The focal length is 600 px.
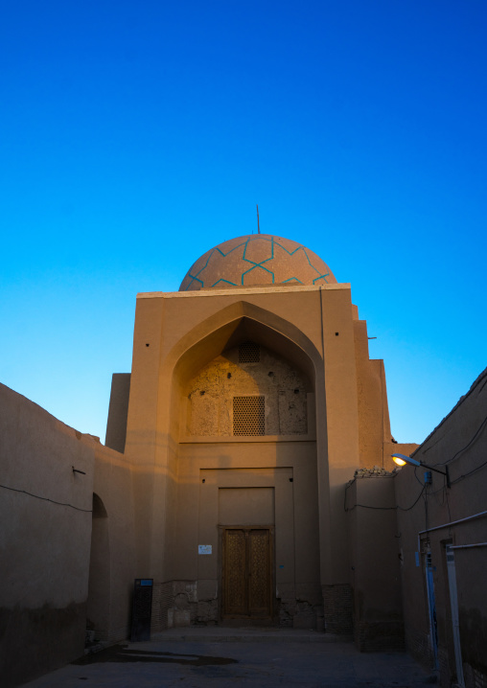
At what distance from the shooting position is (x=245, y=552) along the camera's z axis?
1254 centimetres

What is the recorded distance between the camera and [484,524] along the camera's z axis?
5141mm

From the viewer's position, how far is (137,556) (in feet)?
36.8

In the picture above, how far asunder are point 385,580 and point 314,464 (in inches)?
142

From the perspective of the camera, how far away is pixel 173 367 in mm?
12695

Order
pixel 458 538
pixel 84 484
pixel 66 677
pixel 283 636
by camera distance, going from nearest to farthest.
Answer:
pixel 458 538
pixel 66 677
pixel 84 484
pixel 283 636

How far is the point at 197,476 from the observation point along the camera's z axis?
1306 cm

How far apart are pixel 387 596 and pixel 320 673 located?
210cm

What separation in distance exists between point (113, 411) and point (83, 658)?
19.9 feet

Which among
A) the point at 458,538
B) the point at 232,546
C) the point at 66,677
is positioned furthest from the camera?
the point at 232,546

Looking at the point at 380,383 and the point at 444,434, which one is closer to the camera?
the point at 444,434

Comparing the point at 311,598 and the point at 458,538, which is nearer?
the point at 458,538

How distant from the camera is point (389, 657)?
849cm

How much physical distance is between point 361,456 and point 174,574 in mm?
4505

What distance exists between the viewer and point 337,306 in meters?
12.7

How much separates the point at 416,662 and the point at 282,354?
7137 millimetres

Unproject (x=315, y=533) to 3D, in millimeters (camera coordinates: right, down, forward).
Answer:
(1473, 3854, 12273)

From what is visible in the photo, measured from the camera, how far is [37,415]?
741 cm

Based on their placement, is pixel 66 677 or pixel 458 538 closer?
pixel 458 538

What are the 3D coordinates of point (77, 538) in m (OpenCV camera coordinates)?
(-2.34, 2.74, 8.48)

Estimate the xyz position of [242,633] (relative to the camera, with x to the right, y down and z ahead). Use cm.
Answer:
(-3, 518, 1077)

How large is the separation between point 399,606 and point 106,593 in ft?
15.3

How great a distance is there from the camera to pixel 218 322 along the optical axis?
1313cm
